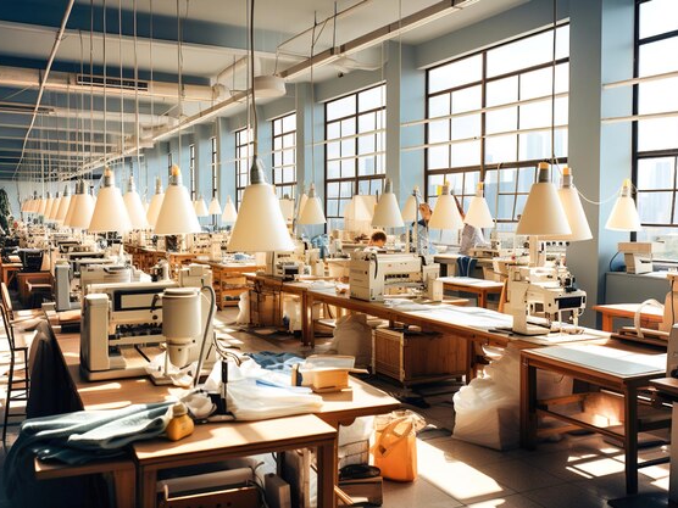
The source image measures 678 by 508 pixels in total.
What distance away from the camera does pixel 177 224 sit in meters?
3.34

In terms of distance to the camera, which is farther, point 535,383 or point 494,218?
point 494,218

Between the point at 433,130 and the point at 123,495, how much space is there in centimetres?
1049

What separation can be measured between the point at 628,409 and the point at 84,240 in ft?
31.1

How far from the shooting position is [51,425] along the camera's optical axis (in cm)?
235

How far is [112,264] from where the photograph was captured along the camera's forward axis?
533 centimetres

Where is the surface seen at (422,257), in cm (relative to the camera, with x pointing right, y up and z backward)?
(81, -4, -645)

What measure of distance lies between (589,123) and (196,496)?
7.07 metres

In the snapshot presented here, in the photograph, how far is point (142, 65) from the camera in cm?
1206

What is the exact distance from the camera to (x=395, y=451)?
387 cm

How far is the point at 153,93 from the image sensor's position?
998cm

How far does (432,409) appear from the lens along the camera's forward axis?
17.4 feet

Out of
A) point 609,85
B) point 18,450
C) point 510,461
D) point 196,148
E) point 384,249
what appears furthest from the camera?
point 196,148

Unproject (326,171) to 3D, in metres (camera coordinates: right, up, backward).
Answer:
(-0.29, 1.89, -15.12)

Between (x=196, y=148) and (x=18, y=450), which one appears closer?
(x=18, y=450)

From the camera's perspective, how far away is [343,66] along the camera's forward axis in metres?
9.12

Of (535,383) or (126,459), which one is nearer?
(126,459)

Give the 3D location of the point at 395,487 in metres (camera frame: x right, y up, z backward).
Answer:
(0.33, -1.35, -3.81)

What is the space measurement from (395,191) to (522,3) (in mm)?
3806

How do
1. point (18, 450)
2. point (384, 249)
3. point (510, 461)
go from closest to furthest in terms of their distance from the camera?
point (18, 450), point (510, 461), point (384, 249)

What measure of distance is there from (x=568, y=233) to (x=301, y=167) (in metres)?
11.4

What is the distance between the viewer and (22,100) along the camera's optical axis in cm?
1402

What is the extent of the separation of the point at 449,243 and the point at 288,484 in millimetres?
9358
